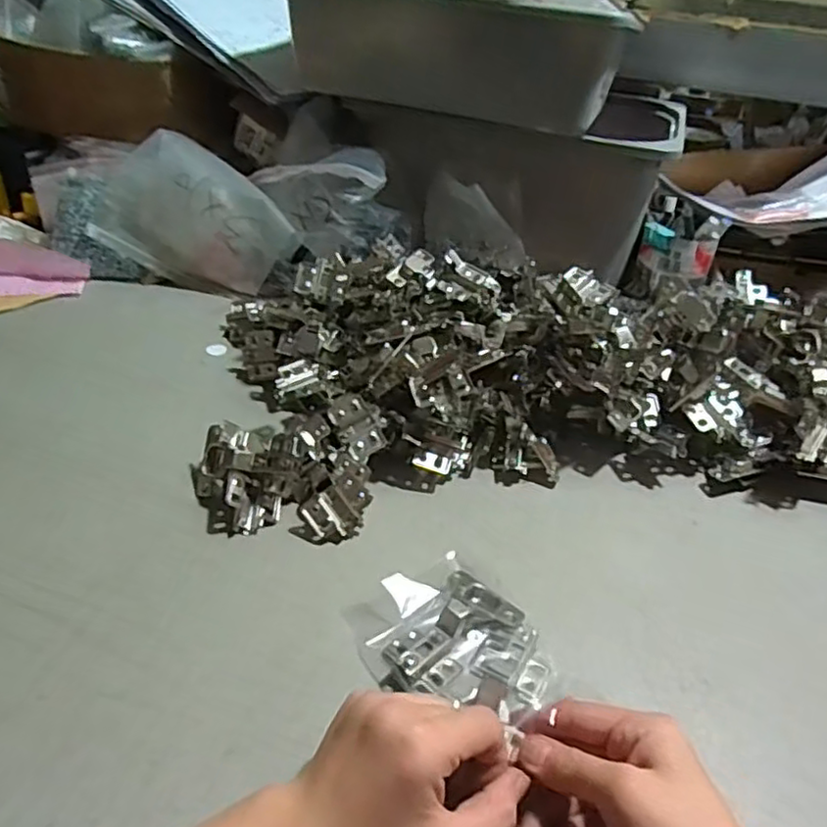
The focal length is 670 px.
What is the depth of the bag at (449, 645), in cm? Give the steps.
Opposite edges: (380, 582), (533, 713)
True size ≈ 13.5 cm
Size in the image = √((533 - 380)² + (713 - 582)²) = 201 px
Depth = focal length × true size / size in the image = 670 × 13.5 / 201 = 45.0 cm
